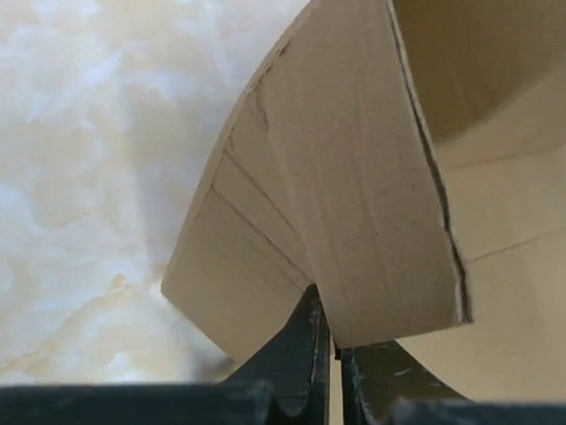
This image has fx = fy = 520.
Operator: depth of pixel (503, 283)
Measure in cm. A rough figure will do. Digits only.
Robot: 29
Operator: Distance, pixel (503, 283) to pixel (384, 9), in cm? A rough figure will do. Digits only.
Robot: 25
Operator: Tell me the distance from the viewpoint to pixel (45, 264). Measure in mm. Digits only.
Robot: 214
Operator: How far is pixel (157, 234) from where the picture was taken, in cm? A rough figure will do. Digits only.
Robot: 23
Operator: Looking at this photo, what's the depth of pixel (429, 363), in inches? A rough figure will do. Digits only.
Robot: 10
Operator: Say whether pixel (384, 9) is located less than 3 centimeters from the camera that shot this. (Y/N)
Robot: N
